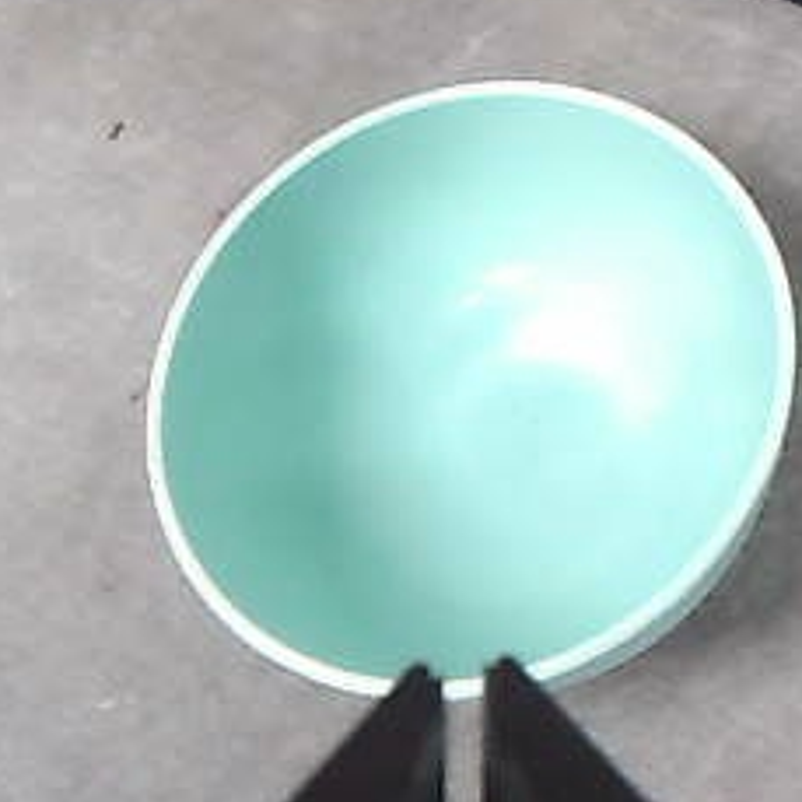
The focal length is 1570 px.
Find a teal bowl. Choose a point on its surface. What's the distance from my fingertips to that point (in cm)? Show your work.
Where the fingertips would meet: at (467, 713), depth ≈ 12.3 cm
Teal bowl: at (471, 401), depth ≈ 34.0 cm
Ahead = object depth − fingertip depth = 34.0 − 12.3 = 21.7 cm
Right of the fingertips ≈ 0.2 cm
Down from the fingertips ≈ -1.5 cm
Total distance = √(ahead² + right² + down²) = √(21.7² + 0.2² + (-1.5)²) = 21.8 cm
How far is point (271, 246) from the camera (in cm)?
31.3
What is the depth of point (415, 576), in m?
0.313
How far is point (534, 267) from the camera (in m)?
0.338
